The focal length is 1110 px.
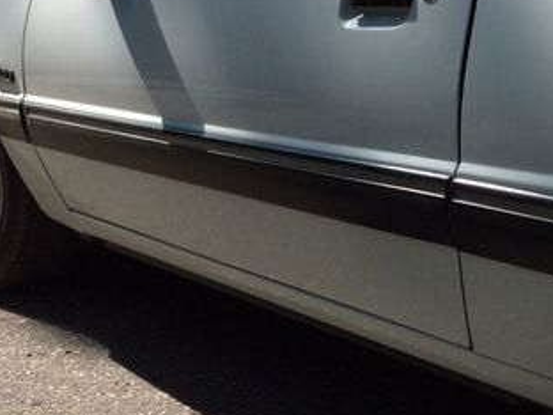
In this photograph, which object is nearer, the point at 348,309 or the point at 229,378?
the point at 348,309

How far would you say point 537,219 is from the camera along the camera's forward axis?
1926mm

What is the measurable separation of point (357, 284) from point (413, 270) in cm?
20

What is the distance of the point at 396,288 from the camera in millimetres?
2290

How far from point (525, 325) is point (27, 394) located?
1.60 meters

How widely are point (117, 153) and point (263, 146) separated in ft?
2.13

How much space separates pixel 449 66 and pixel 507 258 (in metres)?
0.37

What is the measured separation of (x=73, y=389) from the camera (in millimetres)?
3128

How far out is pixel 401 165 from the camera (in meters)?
2.18

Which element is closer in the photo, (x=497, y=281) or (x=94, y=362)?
(x=497, y=281)

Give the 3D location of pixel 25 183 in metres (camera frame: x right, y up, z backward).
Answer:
(-0.81, 0.08, -3.62)

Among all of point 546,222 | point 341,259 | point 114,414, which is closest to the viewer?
point 546,222

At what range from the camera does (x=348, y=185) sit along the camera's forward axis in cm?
230

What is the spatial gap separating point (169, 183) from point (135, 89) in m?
0.26

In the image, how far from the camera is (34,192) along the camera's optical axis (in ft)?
11.7

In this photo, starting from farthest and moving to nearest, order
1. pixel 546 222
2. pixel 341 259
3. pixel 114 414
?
pixel 114 414 > pixel 341 259 > pixel 546 222

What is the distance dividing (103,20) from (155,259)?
26.4 inches

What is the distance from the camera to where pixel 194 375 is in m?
3.23

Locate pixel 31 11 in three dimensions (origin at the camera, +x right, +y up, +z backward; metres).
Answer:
(-0.71, 0.57, -3.28)

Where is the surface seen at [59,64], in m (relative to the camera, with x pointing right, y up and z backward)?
(-0.62, 0.40, -3.19)

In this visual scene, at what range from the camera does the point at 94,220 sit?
331cm

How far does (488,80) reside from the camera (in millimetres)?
2002

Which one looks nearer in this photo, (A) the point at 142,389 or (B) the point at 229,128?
(B) the point at 229,128
